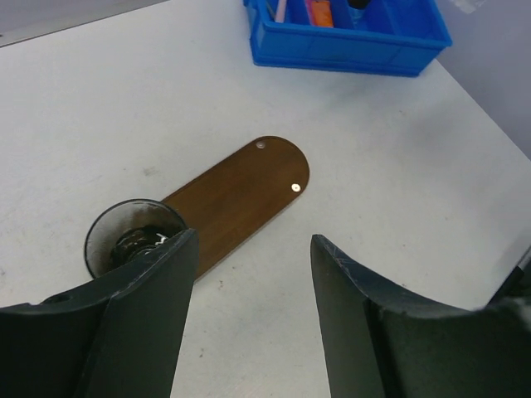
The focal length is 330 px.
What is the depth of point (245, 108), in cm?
50.5
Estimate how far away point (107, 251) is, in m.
0.288
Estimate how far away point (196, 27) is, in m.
0.538
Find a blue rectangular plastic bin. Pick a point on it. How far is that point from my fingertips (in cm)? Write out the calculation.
Where the fingertips would meet: pixel (252, 240), depth ≈ 14.9 cm
Blue rectangular plastic bin: pixel (345, 47), depth ≈ 52.9 cm
Ahead = object depth − fingertip depth = 52.9 − 14.9 = 38.0 cm
Right of the fingertips ≈ 13.9 cm
Down from the fingertips ≈ -27.0 cm
Distance = √(ahead² + right² + down²) = √(38.0² + 13.9² + (-27.0)²) = 48.6 cm
